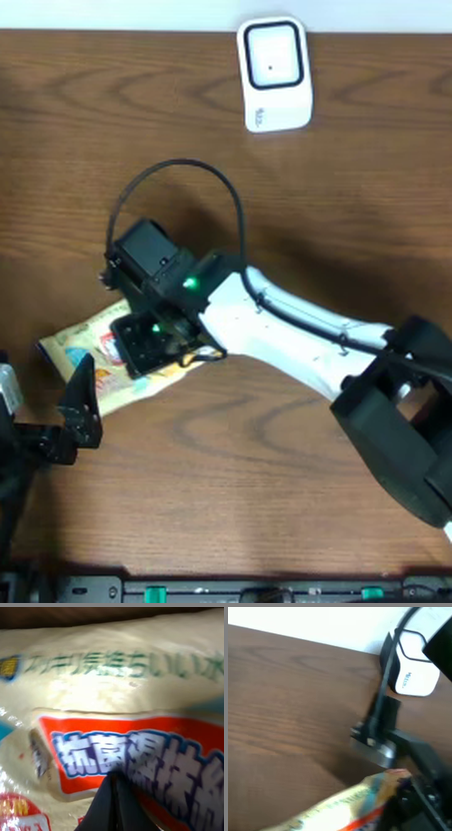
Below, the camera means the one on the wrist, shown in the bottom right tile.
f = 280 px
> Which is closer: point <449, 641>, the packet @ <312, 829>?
Point <449, 641>, it seems.
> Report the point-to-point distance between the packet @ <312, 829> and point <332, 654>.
0.407 m
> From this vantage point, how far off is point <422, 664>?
About 0.496 m.
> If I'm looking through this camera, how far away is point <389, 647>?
About 0.532 m.
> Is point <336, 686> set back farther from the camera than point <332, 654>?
No.
